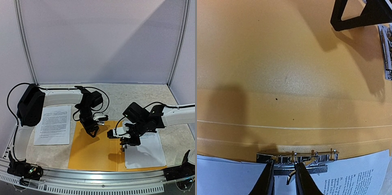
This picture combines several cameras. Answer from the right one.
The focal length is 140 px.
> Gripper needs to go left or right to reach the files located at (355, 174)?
Right.
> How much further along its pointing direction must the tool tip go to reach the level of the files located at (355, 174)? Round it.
3 centimeters.
